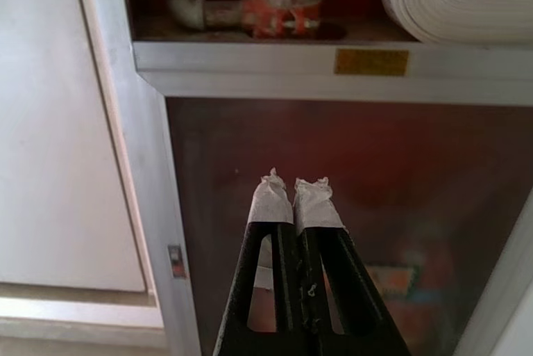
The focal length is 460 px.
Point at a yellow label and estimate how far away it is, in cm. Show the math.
Location: (373, 62)
Edges: (334, 61), (407, 63)
Apparent span = √((407 - 334)² + (63 - 61)²) = 73 px
Actual span ≈ 9.3 cm
Depth = focal length · actual span / apparent span = 460 · 9.3 / 73 = 58.6 cm
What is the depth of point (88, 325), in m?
1.332
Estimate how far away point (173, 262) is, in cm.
86.2
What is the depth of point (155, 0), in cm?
63.1
